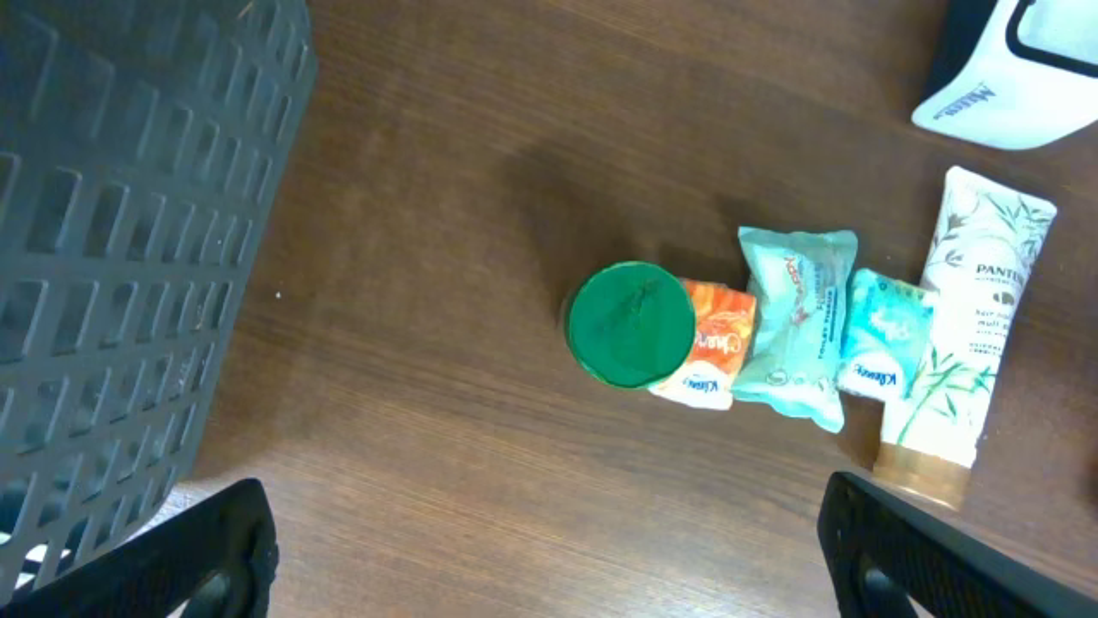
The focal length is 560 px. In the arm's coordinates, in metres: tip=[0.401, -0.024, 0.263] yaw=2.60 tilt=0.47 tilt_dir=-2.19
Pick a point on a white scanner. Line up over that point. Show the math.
White scanner: at (1013, 88)
Spot straight below the gripper: (533, 366)
Offset right in the picture ≈ 0.274 m
Offset up in the picture ≈ 0.167 m
Picture right, in the arm's axes = (cos(yaw), sin(yaw)) = (cos(2.60), sin(2.60)) = (-0.857, 0.516)
Picture up, in the arm's axes = (-sin(yaw), cos(yaw)) = (-0.516, -0.857)
Move = offset right × picture right + offset up × picture up = 0.274 × (-0.857, 0.516) + 0.167 × (-0.516, -0.857) = (-0.321, -0.002) m
New position = tip + move = (0.401, -0.024) + (-0.321, -0.002) = (0.080, -0.026) m
Length of the move = √((-0.321)² + (-0.002)²) = 0.321 m
Lined up before the move (within 0.02 m)? 0.321 ≥ 0.02, so no
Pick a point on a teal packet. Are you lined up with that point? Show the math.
Teal packet: at (802, 263)
Spot straight below the gripper: (533, 366)
Offset right in the picture ≈ 0.162 m
Offset up in the picture ≈ 0.067 m
Picture right, in the arm's axes = (cos(yaw), sin(yaw)) = (cos(2.60), sin(2.60)) = (-0.857, 0.516)
Picture up, in the arm's axes = (-sin(yaw), cos(yaw)) = (-0.516, -0.857)
Move = offset right × picture right + offset up × picture up = 0.162 × (-0.857, 0.516) + 0.067 × (-0.516, -0.857) = (-0.173, 0.026) m
New position = tip + move = (0.401, -0.024) + (-0.173, 0.026) = (0.228, 0.002) m
Length of the move = √((-0.173)² + 0.026²) = 0.175 m
Lined up (within 0.02 m)? 0.175 ≥ 0.02, so no
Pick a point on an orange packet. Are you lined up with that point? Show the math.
Orange packet: at (695, 387)
Spot straight below the gripper: (533, 366)
Offset right in the picture ≈ 0.100 m
Offset up in the picture ≈ -0.009 m
Picture right, in the arm's axes = (cos(yaw), sin(yaw)) = (cos(2.60), sin(2.60)) = (-0.857, 0.516)
Picture up, in the arm's axes = (-sin(yaw), cos(yaw)) = (-0.516, -0.857)
Move = offset right × picture right + offset up × picture up = 0.100 × (-0.857, 0.516) + (-0.009) × (-0.516, -0.857) = (-0.081, 0.059) m
New position = tip + move = (0.401, -0.024) + (-0.081, 0.059) = (0.320, 0.035) m
Length of the move = √((-0.081)² + 0.059²) = 0.100 m
Lined up (within 0.02 m)? 0.100 ≥ 0.02, so no
